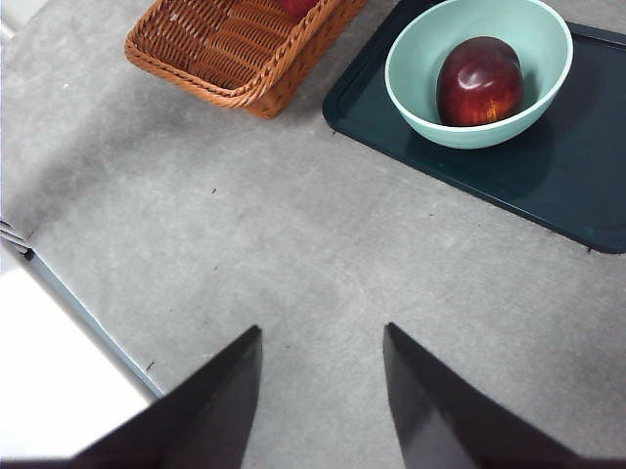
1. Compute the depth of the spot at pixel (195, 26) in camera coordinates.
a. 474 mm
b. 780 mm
a. 474 mm
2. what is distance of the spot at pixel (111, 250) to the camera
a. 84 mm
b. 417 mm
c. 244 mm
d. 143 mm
b. 417 mm
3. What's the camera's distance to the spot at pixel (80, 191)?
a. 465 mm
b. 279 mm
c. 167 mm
a. 465 mm
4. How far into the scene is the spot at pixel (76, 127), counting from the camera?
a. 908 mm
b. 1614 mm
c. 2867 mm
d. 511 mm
d. 511 mm
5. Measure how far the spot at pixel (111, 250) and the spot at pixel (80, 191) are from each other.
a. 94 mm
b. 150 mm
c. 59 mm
a. 94 mm
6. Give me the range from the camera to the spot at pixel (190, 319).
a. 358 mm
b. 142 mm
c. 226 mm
a. 358 mm
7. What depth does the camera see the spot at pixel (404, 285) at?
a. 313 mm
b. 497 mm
a. 313 mm
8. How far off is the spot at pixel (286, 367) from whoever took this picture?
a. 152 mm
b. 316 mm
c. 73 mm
b. 316 mm
